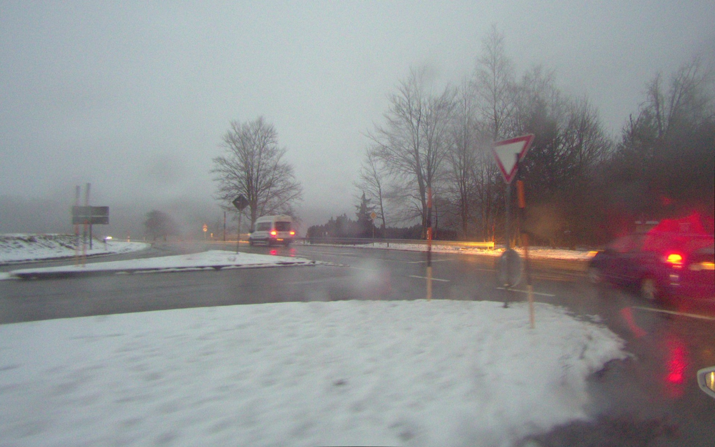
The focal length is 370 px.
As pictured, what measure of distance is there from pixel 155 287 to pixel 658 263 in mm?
10332

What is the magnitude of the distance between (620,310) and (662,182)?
32222mm

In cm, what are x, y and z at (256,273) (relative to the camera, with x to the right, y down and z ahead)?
(-299, 131, 1058)

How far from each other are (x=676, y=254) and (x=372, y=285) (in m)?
6.20

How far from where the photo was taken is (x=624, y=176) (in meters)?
32.7

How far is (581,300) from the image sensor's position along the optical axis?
750 centimetres

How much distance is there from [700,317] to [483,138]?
4.99m

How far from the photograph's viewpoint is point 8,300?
20.5 ft

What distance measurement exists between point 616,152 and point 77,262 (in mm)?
34194

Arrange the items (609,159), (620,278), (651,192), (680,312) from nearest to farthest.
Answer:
(680,312) < (620,278) < (609,159) < (651,192)

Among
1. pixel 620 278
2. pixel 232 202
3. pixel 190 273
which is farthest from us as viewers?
pixel 232 202

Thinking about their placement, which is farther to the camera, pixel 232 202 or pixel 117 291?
pixel 232 202

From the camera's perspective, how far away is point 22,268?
30.2 feet

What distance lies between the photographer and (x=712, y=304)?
6881 millimetres

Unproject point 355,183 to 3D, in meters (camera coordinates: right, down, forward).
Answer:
(-0.41, -3.91, 35.21)

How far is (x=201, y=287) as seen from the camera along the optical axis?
317 inches

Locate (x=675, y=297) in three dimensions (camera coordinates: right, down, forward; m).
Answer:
(6.15, 1.32, 7.15)

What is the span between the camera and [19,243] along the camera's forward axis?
20067mm

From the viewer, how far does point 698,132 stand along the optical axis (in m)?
31.4

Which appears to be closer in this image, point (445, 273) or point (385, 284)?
point (385, 284)

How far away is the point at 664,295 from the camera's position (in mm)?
7291

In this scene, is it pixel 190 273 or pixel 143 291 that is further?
pixel 190 273

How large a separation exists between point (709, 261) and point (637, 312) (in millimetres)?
1771
